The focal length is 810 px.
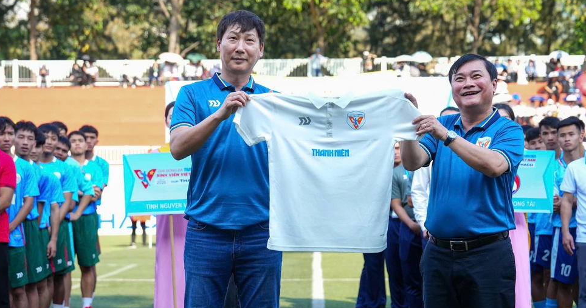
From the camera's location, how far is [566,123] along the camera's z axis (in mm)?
7925

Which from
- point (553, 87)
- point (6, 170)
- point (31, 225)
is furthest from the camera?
point (553, 87)

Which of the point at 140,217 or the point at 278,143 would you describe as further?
the point at 140,217

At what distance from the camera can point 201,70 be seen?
32381mm

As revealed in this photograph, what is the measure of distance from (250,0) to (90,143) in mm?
30365

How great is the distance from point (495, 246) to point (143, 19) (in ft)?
132

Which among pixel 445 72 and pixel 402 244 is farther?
pixel 445 72

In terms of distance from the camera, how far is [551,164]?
7329 mm

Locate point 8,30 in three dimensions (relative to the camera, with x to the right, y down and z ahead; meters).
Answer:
(-14.82, -6.44, 42.74)

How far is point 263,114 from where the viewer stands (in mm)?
4150

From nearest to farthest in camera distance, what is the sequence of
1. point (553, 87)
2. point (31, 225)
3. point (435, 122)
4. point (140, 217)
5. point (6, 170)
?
point (435, 122), point (6, 170), point (31, 225), point (140, 217), point (553, 87)

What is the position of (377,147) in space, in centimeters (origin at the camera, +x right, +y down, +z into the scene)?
(45, -4, 429)

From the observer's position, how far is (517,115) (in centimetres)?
2249

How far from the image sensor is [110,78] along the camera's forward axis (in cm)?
3539

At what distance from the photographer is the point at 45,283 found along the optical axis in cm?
848

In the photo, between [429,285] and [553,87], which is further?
[553,87]

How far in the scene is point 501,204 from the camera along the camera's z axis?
4.29 m

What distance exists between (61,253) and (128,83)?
1045 inches

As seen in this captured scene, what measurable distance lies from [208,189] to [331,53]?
3888 cm

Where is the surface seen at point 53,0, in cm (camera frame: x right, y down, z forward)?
(-1264, -809, 4319)

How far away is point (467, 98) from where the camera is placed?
4275 mm

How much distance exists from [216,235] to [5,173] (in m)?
3.05

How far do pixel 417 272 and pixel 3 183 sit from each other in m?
4.33
